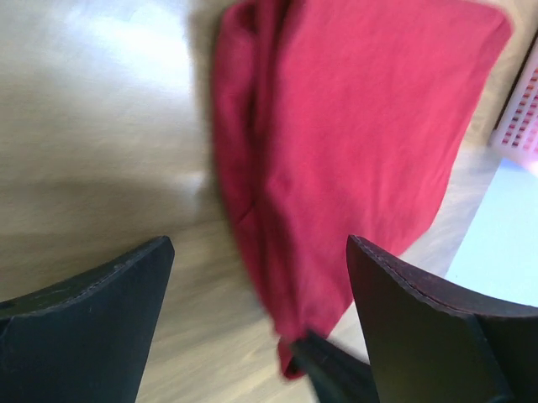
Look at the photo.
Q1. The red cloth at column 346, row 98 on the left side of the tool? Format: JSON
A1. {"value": false}

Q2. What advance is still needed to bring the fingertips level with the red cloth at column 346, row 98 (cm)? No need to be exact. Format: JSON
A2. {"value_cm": 7}

